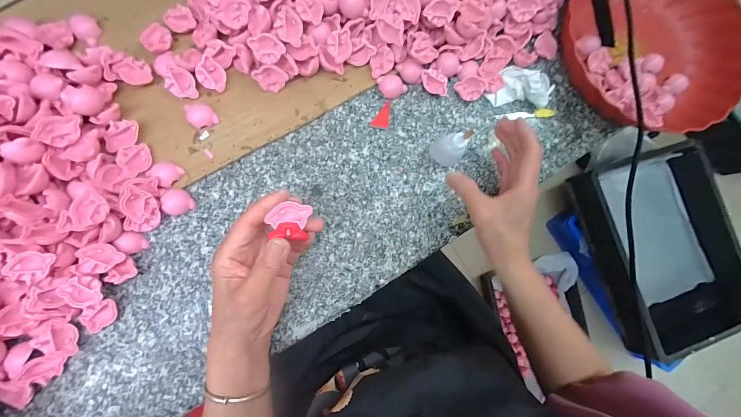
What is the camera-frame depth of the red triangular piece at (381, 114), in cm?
37.7
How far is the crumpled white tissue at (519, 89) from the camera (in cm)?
38.9
